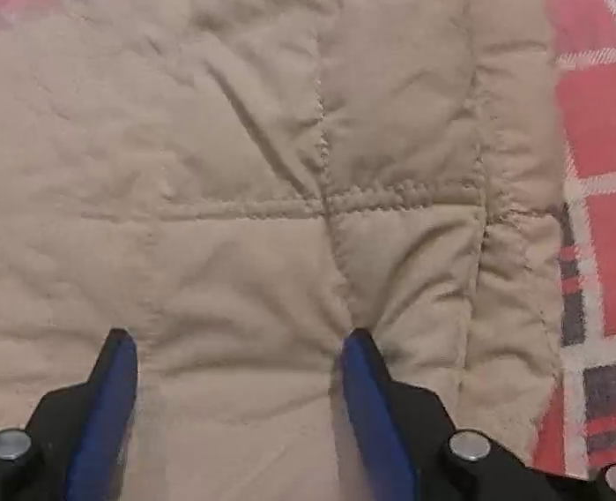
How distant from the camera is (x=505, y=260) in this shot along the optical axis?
135 mm

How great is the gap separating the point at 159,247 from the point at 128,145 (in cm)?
4.4

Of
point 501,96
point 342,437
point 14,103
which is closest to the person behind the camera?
point 342,437

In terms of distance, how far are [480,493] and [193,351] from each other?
3.41 inches

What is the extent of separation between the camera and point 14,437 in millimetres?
75

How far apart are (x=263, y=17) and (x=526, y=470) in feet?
0.561

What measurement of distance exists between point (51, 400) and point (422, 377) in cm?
8.1

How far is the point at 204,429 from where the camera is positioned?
12.8 centimetres

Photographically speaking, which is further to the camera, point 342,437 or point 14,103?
point 14,103

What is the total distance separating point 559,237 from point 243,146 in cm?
9.6

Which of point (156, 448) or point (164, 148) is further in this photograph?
point (164, 148)

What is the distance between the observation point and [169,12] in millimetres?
204

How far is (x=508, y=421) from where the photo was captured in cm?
11.9

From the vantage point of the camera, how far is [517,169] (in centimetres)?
14.4

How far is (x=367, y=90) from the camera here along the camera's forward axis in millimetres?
156

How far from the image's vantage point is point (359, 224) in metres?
0.143

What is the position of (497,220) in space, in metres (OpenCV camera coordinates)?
(0.051, -0.008, 0.139)

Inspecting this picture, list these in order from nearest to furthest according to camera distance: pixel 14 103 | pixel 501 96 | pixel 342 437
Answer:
pixel 342 437 < pixel 501 96 < pixel 14 103

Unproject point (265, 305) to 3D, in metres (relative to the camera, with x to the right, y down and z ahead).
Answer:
(-0.011, 0.014, 0.139)

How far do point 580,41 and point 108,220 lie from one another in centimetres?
16.9

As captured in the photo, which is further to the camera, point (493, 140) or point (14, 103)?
point (14, 103)

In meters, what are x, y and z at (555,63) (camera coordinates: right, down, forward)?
(0.084, -0.059, 0.159)

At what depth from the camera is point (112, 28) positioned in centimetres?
21.0
